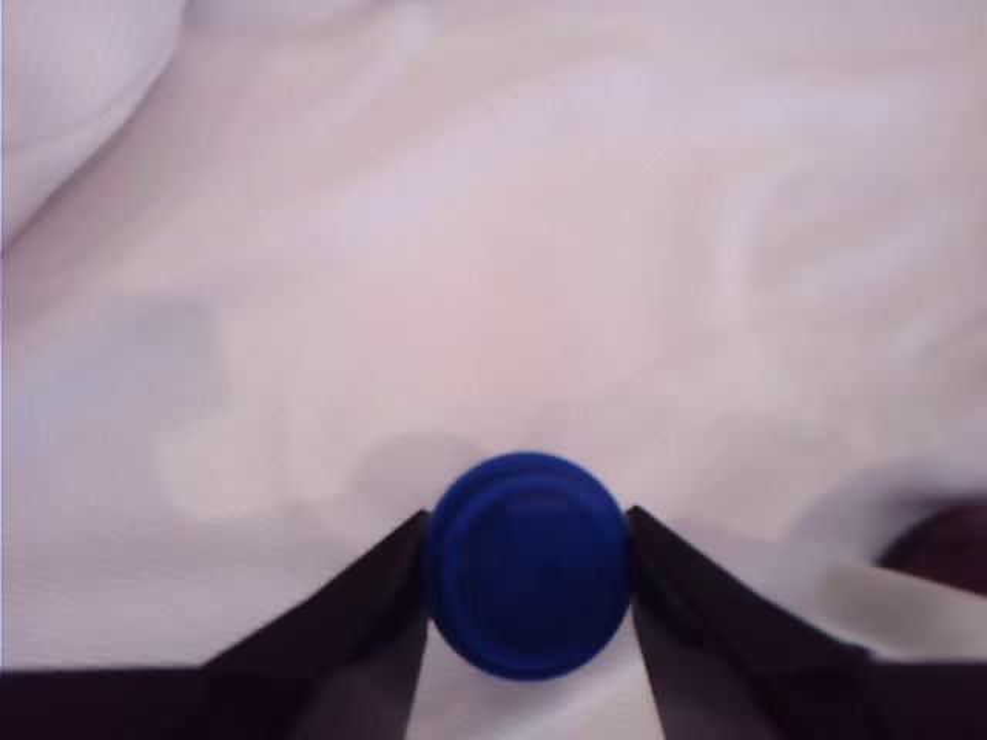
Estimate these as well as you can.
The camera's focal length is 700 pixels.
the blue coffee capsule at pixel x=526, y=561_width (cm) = 3.2
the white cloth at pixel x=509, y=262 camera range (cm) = 18.9
